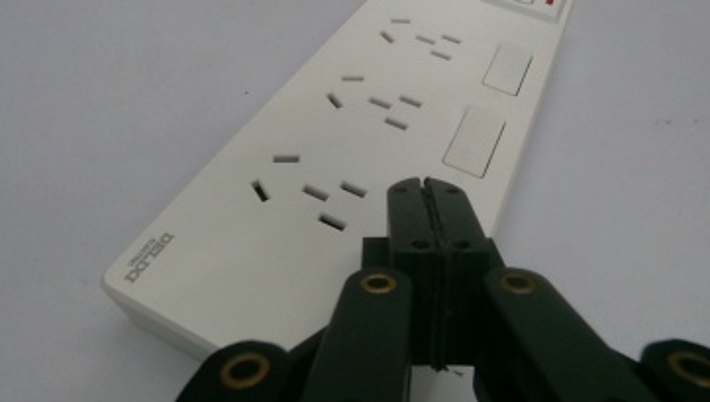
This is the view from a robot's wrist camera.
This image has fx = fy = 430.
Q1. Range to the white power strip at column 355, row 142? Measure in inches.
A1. 5.4 inches

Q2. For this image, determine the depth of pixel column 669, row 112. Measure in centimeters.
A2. 18.9 centimeters

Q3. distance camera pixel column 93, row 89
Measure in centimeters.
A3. 17.9 centimeters

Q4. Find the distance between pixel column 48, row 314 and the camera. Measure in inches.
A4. 4.9 inches

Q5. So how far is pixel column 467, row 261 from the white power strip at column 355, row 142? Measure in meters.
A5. 0.072 meters

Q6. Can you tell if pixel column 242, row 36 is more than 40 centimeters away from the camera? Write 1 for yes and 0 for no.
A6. 0

